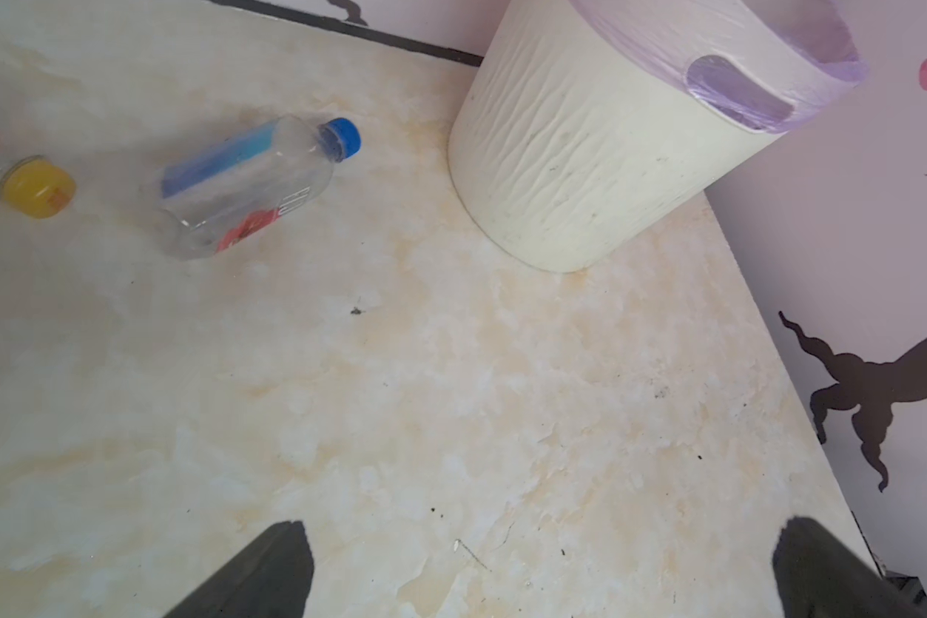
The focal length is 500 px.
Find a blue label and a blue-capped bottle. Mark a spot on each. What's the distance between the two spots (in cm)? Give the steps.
Blue label: at (252, 143), depth ≈ 37.5 cm
Blue-capped bottle: at (223, 195), depth ≈ 37.5 cm
Offset across the image ≈ 4.3 cm
Depth offset = 37.5 - 37.5 = 0.0 cm
Straight-line distance = sqrt(offset across the image^2 + depth offset^2) = sqrt(4.3^2 + 0.0^2) = 4.3 cm
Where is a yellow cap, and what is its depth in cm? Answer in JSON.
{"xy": [35, 186], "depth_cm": 28.0}
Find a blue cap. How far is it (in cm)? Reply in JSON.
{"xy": [341, 127], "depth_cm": 41.3}
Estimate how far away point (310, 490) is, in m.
0.326
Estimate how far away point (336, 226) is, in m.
0.419
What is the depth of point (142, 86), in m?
0.380
